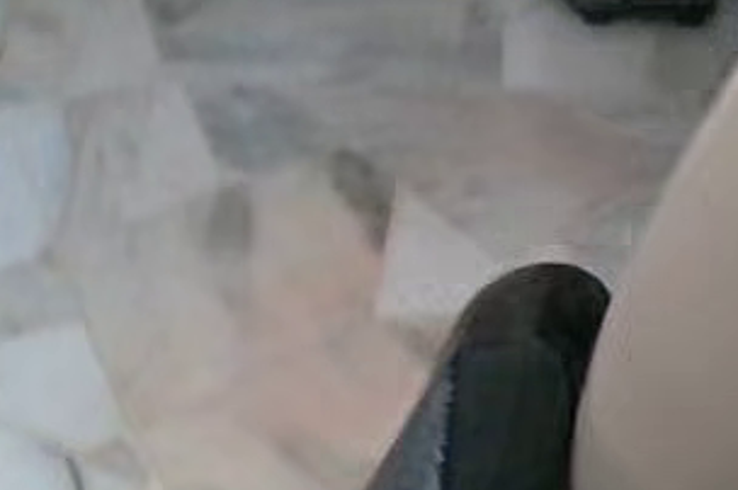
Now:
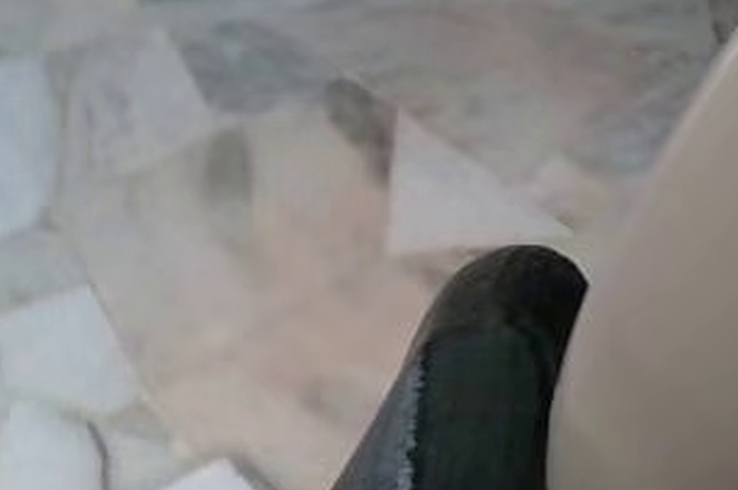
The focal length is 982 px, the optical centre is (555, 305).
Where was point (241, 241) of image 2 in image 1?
[236, 293]
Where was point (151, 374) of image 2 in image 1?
[135, 414]
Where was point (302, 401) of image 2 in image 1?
[280, 452]
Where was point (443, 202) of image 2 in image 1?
[434, 273]
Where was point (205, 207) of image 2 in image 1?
[203, 258]
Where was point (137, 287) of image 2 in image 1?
[129, 328]
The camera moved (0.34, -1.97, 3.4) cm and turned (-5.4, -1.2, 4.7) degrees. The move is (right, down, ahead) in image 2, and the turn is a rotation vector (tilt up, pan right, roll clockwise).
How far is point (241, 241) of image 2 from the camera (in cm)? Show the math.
Match in image 1: (236, 293)
Lens distortion: small
Corrected for the turn = (236, 293) rotated by (5.4, 1.2, -4.7) degrees = (254, 226)
Parallax in y = 226 - 241 = -15 px
Pixels from centre = 226 - 305 = -79 px
Depth = (focal length * move down - pixels from centre * move ahead) / parallax = (982 * (-1.97) - (-79) * 3.4) / (-15) = (-1934.54 - (-268.6)) / (-15) = -1665.94 / (-15) = 111.1 cm
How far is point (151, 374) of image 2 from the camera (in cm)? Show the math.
Match in image 1: (135, 414)
Lens distortion: small
Corrected for the turn = (135, 414) rotated by (5.4, 1.2, -4.7) degrees = (169, 353)
Parallax in y = 353 - 374 = -21 px
Pixels from centre = 353 - 305 = 48 px
Depth = (focal length * move down - pixels from centre * move ahead) / parallax = (982 * (-1.97) - 48 * 3.4) / (-21) = (-1934.54 - 163.2) / (-21) = -2097.74 / (-21) = 99.9 cm
